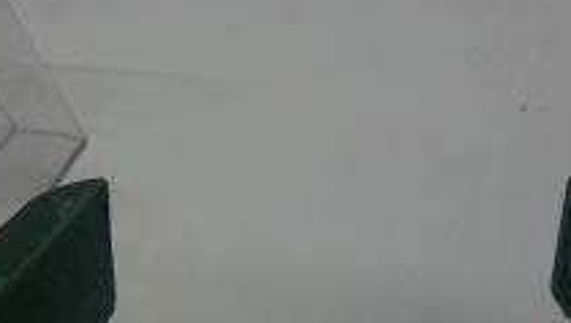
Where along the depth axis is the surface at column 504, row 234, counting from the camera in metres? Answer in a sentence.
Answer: That's 0.193 m.
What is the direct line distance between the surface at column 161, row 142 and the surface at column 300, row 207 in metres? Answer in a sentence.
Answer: The distance is about 0.073 m.
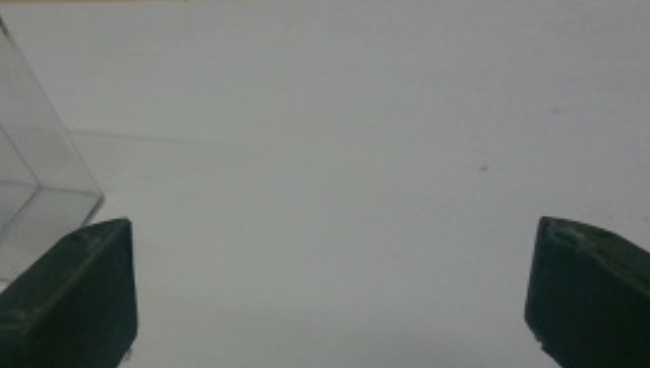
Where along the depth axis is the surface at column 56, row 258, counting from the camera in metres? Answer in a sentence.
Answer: That's 0.078 m.
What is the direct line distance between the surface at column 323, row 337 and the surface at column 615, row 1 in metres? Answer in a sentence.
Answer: The distance is about 0.273 m.
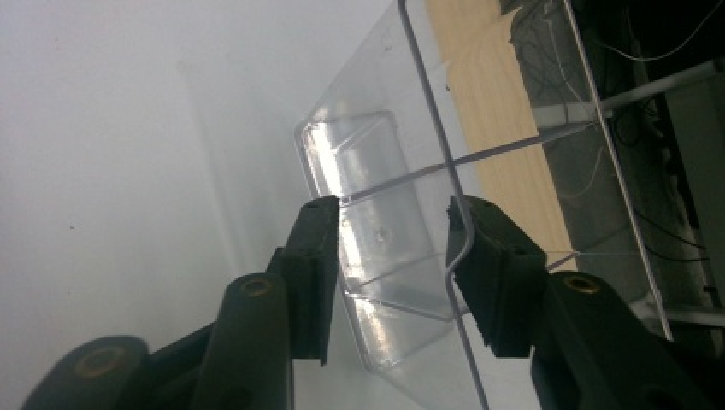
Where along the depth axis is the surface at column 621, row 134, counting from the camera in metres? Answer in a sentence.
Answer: That's 1.379 m.
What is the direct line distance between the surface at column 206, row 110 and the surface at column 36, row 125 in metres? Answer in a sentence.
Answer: The distance is about 0.059 m.
